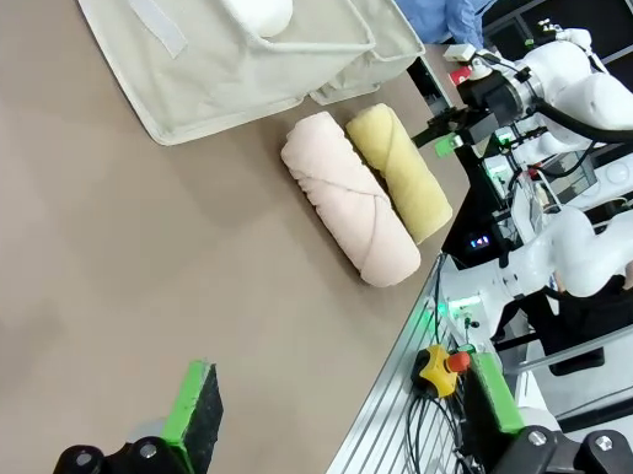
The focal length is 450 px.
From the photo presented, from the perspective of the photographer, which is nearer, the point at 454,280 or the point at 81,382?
the point at 81,382

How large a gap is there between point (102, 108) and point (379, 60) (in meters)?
0.388

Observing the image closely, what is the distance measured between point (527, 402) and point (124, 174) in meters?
1.232

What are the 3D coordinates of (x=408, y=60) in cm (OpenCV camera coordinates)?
(15.4, -30.1, 70.8)

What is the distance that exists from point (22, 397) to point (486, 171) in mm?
1977

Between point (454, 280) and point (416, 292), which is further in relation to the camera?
point (454, 280)

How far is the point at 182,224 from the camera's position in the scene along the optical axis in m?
0.365

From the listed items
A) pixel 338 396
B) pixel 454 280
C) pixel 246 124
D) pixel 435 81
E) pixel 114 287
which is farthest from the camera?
pixel 435 81

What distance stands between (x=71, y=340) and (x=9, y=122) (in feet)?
0.546

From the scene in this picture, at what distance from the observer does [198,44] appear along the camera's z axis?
1.044 ft

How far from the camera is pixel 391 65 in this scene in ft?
2.137

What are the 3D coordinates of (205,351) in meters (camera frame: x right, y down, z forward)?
(-0.086, 0.089, 0.332)

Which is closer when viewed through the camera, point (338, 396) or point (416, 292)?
point (338, 396)

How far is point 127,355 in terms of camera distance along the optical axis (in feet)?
0.924

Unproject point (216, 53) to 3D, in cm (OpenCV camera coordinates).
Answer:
(-7.7, -14.1, 31.8)

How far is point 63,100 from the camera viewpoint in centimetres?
31.1

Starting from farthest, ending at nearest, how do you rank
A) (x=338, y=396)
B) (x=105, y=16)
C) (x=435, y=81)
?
(x=435, y=81) → (x=338, y=396) → (x=105, y=16)

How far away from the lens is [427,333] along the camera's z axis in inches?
36.73

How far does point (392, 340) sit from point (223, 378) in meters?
0.266

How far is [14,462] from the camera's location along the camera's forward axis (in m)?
0.192

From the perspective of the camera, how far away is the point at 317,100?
24.87 inches

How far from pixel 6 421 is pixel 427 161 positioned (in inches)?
33.96

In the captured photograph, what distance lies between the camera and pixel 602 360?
2.156m
